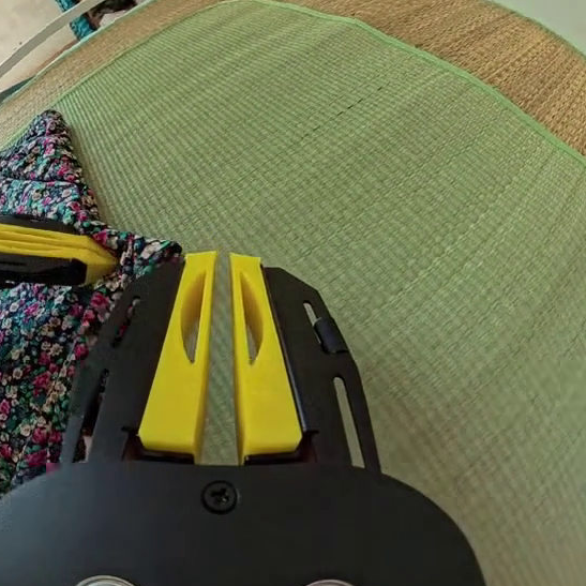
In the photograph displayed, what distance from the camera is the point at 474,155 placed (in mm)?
244

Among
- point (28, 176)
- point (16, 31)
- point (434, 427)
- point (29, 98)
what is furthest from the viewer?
point (16, 31)

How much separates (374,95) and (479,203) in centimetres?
15.6

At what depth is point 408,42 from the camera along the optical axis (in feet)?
0.99

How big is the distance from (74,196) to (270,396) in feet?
0.98

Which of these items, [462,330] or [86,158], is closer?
[462,330]

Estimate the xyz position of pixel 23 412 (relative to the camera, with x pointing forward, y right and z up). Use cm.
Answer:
(19.1, -24.1, -12.1)

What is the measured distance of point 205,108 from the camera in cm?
30.3

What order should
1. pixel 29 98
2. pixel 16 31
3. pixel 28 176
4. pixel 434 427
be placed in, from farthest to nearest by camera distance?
pixel 16 31, pixel 29 98, pixel 28 176, pixel 434 427

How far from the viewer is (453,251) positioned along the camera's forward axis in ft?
0.73

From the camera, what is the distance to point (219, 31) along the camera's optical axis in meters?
0.37

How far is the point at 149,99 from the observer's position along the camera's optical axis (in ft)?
1.08

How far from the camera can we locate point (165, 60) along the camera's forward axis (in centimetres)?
36.1

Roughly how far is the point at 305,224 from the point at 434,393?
15.9 centimetres

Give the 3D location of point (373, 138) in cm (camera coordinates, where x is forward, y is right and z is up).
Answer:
(26.0, 8.2, 14.1)

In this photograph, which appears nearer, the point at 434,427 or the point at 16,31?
the point at 434,427

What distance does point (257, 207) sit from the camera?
0.25 meters

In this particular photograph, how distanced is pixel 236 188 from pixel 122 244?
11.5 cm

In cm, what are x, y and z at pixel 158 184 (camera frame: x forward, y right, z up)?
(27.3, -13.6, 11.2)

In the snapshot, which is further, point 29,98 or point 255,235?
point 29,98

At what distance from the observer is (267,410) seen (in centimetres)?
6.9

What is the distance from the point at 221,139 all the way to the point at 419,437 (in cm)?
31.8

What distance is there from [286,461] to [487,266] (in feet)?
0.73
